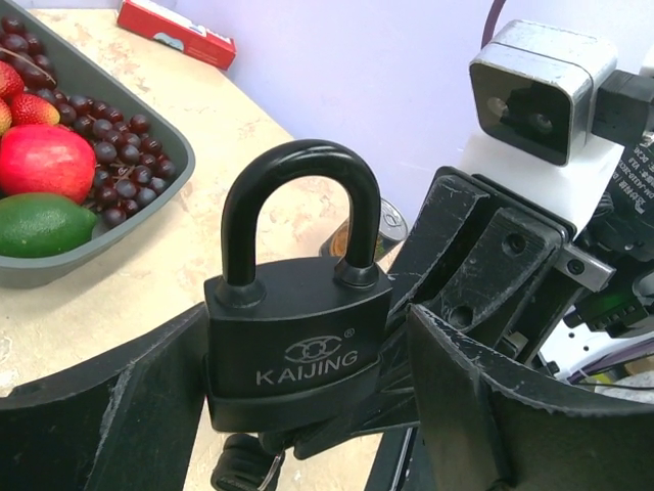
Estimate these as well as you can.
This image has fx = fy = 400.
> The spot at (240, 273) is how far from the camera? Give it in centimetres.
10.3 cm
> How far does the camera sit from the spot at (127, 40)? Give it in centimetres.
60.9 cm
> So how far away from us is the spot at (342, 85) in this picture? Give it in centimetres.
69.4 cm
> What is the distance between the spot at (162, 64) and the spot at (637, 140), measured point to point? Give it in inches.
26.4 in
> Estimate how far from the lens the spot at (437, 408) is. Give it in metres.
0.109 m
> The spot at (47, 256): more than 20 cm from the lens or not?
yes
